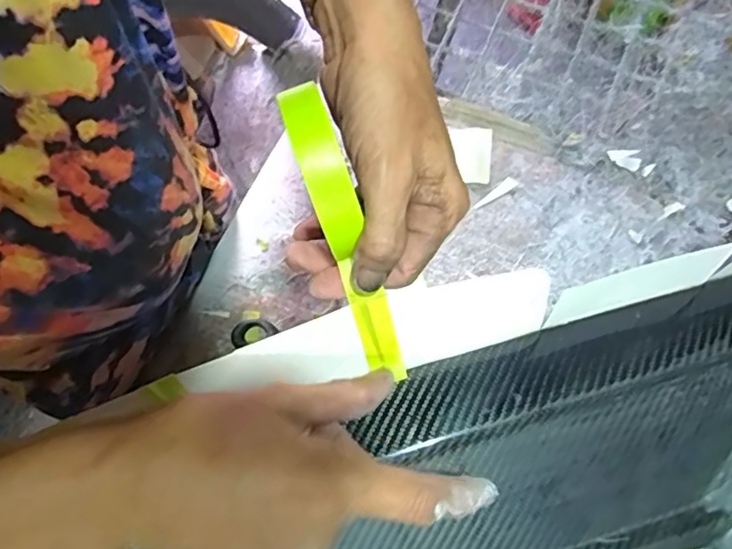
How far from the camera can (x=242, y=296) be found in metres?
0.659

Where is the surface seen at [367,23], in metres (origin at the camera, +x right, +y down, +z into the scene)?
(0.001, -0.106, 0.249)

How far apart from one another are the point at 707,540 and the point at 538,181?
0.441m

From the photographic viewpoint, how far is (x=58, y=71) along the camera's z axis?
0.911ft

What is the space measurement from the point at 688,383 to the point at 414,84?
22.9 cm

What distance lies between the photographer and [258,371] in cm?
28.8

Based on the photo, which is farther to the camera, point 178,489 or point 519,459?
point 519,459

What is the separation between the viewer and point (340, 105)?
256 mm

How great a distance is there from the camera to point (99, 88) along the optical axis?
0.313m

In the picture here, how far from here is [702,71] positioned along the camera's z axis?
2.377 feet

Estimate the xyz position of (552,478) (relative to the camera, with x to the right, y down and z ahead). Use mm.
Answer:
(103, 112, 325)

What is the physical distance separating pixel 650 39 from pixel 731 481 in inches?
23.48

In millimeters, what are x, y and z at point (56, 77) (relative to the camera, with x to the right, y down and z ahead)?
(-146, -93, 278)

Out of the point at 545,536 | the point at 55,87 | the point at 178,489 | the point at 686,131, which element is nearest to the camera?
the point at 178,489

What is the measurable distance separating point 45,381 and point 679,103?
75.4 centimetres

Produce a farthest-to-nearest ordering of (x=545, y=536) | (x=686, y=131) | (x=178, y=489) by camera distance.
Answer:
(x=686, y=131) → (x=545, y=536) → (x=178, y=489)

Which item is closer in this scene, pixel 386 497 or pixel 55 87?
pixel 386 497

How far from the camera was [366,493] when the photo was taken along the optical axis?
0.222m

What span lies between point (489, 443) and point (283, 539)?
0.460 feet

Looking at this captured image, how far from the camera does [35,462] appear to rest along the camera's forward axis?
8.73 inches

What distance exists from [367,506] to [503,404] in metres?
0.110

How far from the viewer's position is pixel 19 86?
0.855ft
